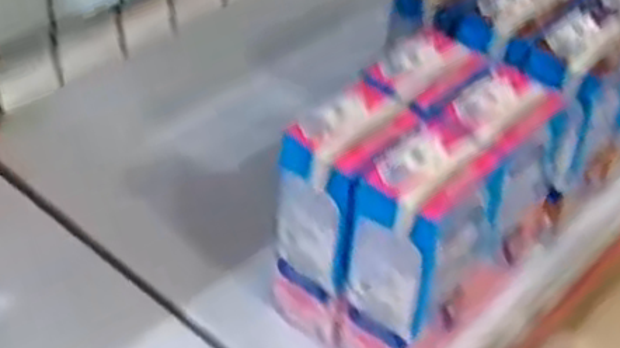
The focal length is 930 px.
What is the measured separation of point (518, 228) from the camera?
431mm

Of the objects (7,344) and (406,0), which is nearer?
(7,344)

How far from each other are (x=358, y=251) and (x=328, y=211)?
0.80 inches

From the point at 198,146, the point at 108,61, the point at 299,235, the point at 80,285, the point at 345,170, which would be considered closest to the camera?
the point at 345,170

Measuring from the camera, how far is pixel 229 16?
0.683 metres

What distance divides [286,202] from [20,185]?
17.5cm

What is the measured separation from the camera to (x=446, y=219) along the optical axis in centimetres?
35.5

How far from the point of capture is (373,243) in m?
0.370

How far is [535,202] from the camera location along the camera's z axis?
435 millimetres

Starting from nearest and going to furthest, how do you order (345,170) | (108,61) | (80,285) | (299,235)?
(345,170)
(299,235)
(80,285)
(108,61)

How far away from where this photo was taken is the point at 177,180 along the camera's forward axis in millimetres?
496

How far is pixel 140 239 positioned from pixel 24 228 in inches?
2.29

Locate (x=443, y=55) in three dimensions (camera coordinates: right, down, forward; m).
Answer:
(0.060, -0.053, 0.414)

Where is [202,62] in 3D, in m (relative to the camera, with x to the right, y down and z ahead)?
(-0.068, -0.071, 0.594)

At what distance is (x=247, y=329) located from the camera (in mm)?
440

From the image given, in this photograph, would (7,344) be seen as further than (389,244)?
Yes

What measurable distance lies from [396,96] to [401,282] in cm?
8.0

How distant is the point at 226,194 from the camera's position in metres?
0.493

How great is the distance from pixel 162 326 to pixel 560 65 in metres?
0.218

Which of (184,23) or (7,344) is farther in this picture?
(184,23)

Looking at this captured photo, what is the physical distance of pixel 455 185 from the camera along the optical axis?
1.175 ft

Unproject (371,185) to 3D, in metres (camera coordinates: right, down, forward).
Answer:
(0.023, 0.004, 0.353)

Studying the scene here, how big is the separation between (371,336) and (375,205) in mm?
71
